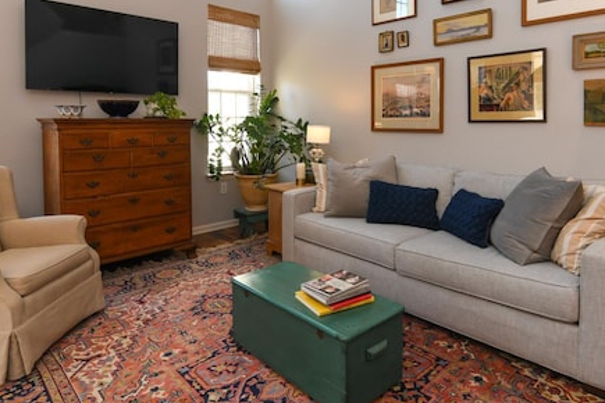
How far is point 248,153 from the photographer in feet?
16.0

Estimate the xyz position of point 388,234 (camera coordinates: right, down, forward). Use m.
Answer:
(0.57, 0.21, 2.88)

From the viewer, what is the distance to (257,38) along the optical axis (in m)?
4.97

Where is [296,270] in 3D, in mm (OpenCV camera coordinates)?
(-30, 382, 2444)

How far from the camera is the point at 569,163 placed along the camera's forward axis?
286 centimetres

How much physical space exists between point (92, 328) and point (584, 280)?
8.65ft

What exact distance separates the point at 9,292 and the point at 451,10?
3.46 m

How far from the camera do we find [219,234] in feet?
15.5

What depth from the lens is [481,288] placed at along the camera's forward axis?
7.45 feet

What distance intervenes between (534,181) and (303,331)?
5.11 ft

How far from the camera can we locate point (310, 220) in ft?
10.9

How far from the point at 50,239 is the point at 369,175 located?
87.2 inches

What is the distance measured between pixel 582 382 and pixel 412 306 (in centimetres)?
89

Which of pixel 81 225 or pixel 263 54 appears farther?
pixel 263 54

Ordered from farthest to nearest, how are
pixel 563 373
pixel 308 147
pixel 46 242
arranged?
pixel 308 147 → pixel 46 242 → pixel 563 373

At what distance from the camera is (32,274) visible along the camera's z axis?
222 cm

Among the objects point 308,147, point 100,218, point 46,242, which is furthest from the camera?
point 308,147

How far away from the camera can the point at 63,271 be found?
2.46 m

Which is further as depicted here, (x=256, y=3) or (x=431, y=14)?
(x=256, y=3)

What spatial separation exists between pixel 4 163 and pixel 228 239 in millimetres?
2053

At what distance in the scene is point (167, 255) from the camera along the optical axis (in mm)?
3976

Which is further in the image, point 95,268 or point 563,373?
point 95,268

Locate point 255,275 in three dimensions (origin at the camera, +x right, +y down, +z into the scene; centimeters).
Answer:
(-25, 40, 236)
